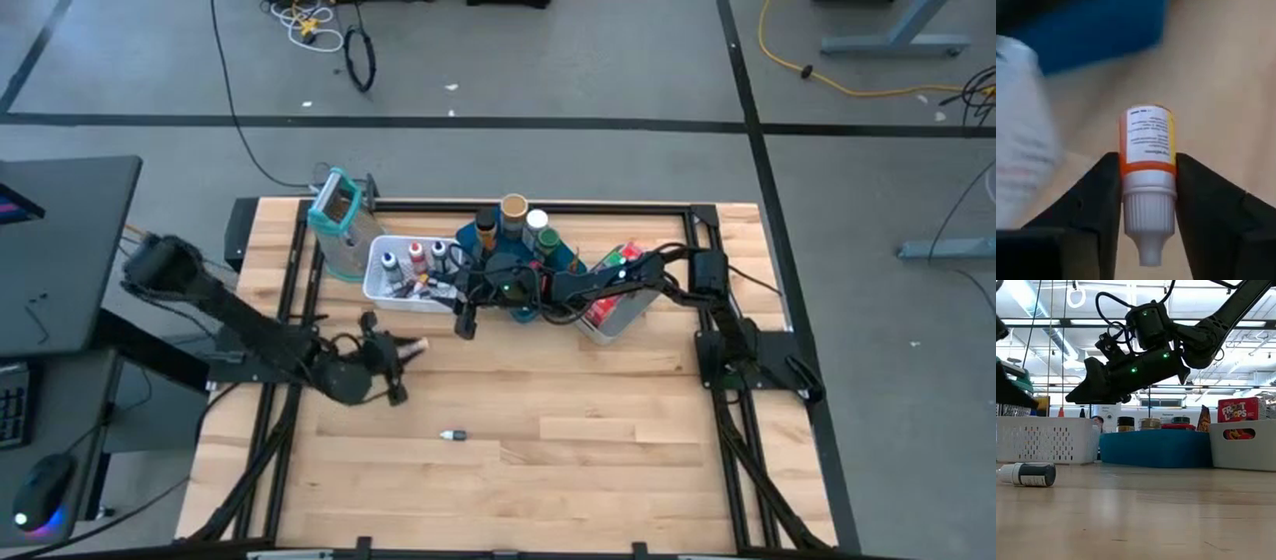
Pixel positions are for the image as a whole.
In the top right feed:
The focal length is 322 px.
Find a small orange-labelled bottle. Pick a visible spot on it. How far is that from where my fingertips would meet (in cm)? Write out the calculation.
Where the fingertips would meet: pixel (1148, 170), depth ≈ 11.0 cm
Small orange-labelled bottle: pixel (1146, 171), depth ≈ 9.3 cm
Ahead = object depth - fingertip depth = 9.3 - 11.0 = -1.7 cm
Right of the fingertips ≈ -0.2 cm
Down from the fingertips ≈ -0.3 cm
Total distance = √(ahead² + right² + down²) = √((-1.7)² + (-0.2)² + (-0.3)²) = 1.7 cm
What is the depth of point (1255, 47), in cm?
29.2
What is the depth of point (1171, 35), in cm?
32.9
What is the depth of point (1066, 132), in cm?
25.6
